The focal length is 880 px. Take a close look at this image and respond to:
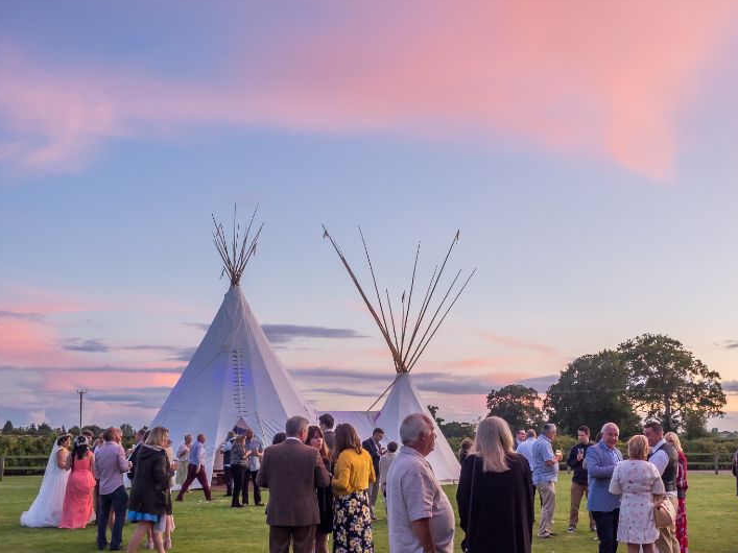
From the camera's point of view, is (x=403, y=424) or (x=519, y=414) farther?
(x=519, y=414)

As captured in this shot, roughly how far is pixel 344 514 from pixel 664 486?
3652 mm

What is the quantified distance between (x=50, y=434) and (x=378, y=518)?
3122 cm

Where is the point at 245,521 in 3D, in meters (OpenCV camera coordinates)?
(-2.28, 4.59, 16.51)

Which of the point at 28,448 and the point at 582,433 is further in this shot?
the point at 28,448

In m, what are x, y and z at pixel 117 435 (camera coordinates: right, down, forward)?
(-3.54, 2.29, 12.80)

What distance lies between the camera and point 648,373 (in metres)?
64.6

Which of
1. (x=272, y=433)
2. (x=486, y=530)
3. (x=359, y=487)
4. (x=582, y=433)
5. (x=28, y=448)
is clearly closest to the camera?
(x=486, y=530)

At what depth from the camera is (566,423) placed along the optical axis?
66.0m

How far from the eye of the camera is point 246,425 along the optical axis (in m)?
24.9

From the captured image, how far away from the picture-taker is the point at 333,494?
8974 mm

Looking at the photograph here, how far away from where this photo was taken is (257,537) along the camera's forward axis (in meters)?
14.1

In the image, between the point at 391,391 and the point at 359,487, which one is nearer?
the point at 359,487

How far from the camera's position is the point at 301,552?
28.9ft

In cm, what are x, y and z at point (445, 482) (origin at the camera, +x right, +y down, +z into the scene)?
(227, 614, 2569)

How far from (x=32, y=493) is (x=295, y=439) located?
61.0ft

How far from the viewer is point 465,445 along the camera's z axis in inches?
875

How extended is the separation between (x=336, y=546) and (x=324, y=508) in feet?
1.37

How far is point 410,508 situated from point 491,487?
1.80ft

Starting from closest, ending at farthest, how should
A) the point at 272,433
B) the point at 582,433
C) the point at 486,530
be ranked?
the point at 486,530 < the point at 582,433 < the point at 272,433

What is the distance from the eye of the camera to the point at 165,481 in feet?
36.0

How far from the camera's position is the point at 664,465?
10.4 meters

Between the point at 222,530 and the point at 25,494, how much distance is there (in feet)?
38.0
